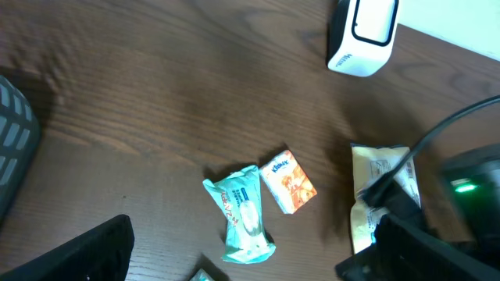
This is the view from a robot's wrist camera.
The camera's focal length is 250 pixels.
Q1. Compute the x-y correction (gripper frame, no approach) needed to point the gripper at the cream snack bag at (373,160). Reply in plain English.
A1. It's 18.0 cm right and 11.8 cm down.

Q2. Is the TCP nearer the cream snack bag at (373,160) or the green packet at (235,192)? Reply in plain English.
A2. Looks like the green packet.

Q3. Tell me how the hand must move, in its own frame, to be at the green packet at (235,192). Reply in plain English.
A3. You'd move 2.0 cm left, 12.4 cm down and 18.4 cm forward.

